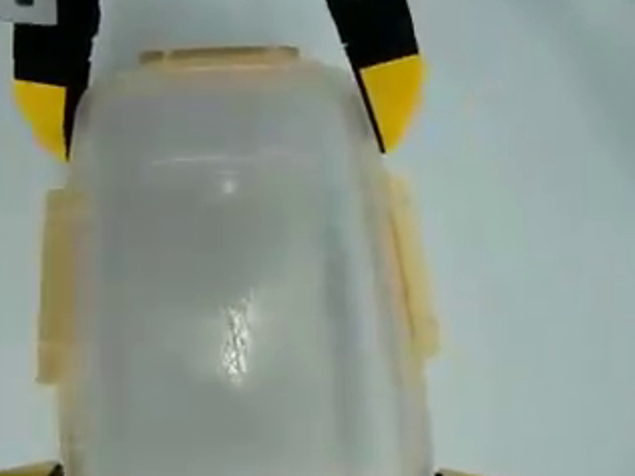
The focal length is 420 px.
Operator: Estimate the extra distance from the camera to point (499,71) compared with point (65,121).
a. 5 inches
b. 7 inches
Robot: b.
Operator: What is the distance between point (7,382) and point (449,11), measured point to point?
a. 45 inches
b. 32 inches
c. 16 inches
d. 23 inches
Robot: c.
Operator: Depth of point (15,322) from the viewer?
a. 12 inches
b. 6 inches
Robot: b.
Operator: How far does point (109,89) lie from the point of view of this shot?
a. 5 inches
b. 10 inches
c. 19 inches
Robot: a.
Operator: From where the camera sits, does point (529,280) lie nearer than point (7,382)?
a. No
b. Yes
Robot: a.
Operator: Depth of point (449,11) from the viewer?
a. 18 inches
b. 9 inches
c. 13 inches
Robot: c.
